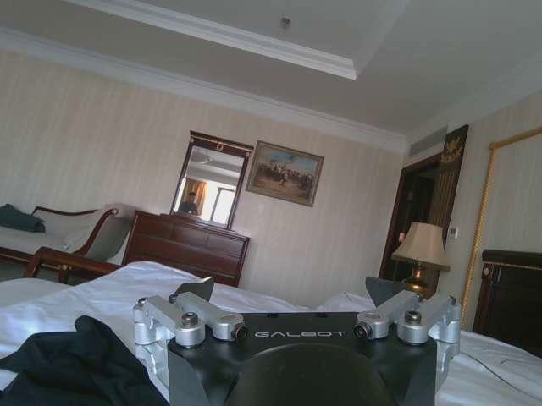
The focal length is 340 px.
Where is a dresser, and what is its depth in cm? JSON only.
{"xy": [198, 249], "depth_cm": 316.8}
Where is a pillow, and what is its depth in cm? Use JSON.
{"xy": [18, 216], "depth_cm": 319.4}
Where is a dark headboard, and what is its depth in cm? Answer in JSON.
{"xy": [509, 316], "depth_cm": 178.7}
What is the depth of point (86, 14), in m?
2.876
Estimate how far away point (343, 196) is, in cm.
372.7
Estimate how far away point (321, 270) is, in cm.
364.9
